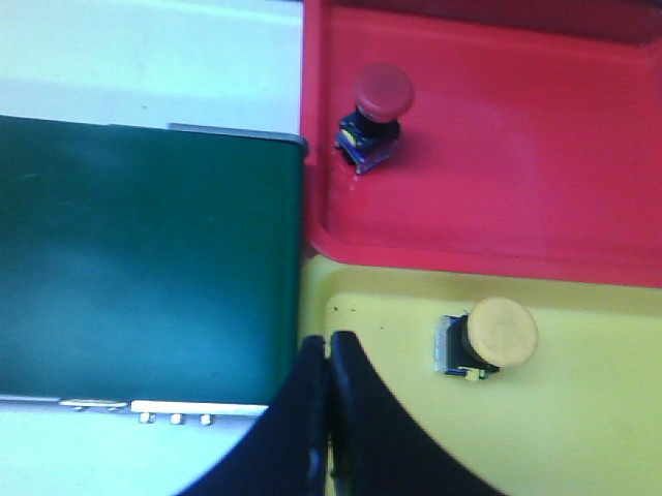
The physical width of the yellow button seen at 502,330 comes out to 4 cm.
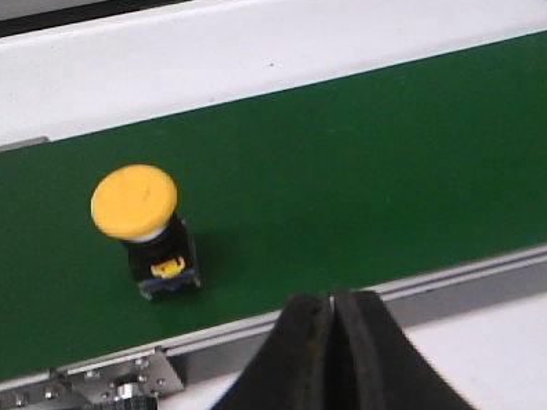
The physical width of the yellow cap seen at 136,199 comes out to 4 cm.
